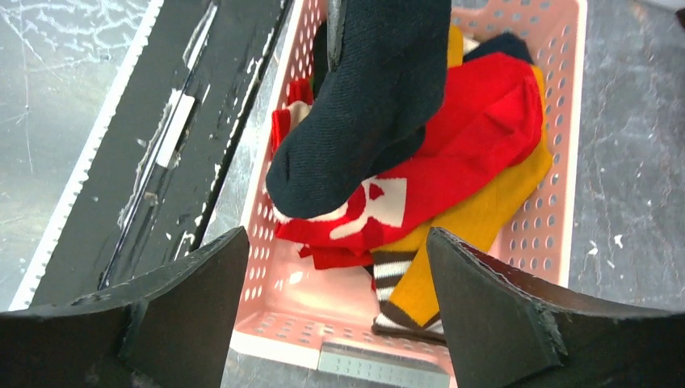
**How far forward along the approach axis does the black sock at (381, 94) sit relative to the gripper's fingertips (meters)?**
0.03

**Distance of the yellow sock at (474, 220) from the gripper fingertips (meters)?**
0.14

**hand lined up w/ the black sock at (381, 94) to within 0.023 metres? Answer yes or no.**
no

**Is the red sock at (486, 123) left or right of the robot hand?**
right

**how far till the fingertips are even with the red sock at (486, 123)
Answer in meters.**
0.12

